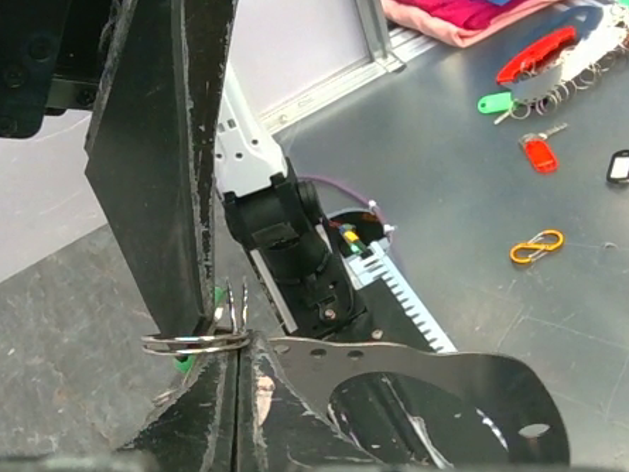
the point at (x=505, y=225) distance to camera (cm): 64.1
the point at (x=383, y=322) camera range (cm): 60.2
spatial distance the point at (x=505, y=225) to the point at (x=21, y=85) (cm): 55.8
